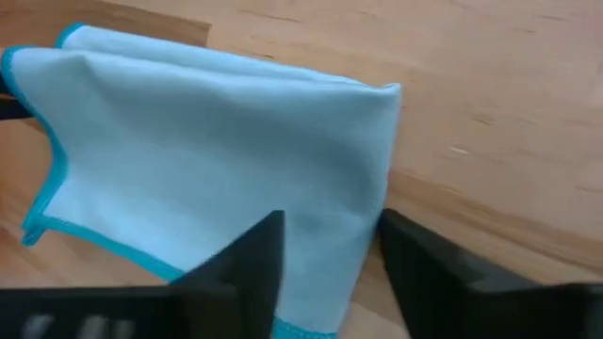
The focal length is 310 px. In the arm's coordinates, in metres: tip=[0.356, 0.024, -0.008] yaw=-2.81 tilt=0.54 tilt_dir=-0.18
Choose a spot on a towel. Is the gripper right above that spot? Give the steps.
Towel: at (205, 137)
Going straight down, the gripper lands at: (338, 221)
Error right in the image ≈ -0.059 m
Error up in the image ≈ 0.031 m
Image right, in the arm's axes = (cos(yaw), sin(yaw)) = (cos(-2.81), sin(-2.81)) = (-0.946, -0.326)
Image up, in the arm's axes = (-sin(yaw), cos(yaw)) = (0.326, -0.946)
Move = error right × image right + error up × image up = -0.059 × (-0.946, -0.326) + 0.031 × (0.326, -0.946) = (0.066, -0.010) m
Target = tip + move = (0.356, 0.024) + (0.066, -0.010) = (0.422, 0.014) m
Distance to move = √(0.066² + (-0.010)²) = 0.067 m
Lined up (within 0.02 m)? 0.067 ≥ 0.02, so no
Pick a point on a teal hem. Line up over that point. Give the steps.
Teal hem: at (39, 222)
Going straight down, the gripper lands at: (338, 221)
Error right in the image ≈ -0.173 m
Error up in the image ≈ -0.018 m
Image right, in the arm's axes = (cos(yaw), sin(yaw)) = (cos(-2.81), sin(-2.81)) = (-0.946, -0.326)
Image up, in the arm's axes = (-sin(yaw), cos(yaw)) = (0.326, -0.946)
Move = error right × image right + error up × image up = -0.173 × (-0.946, -0.326) + (-0.018) × (0.326, -0.946) = (0.158, 0.073) m
Target = tip + move = (0.356, 0.024) + (0.158, 0.073) = (0.514, 0.097) m
Distance to move = √(0.158² + 0.073²) = 0.174 m
Lined up before moving (within 0.02 m)? 0.174 ≥ 0.02, so no
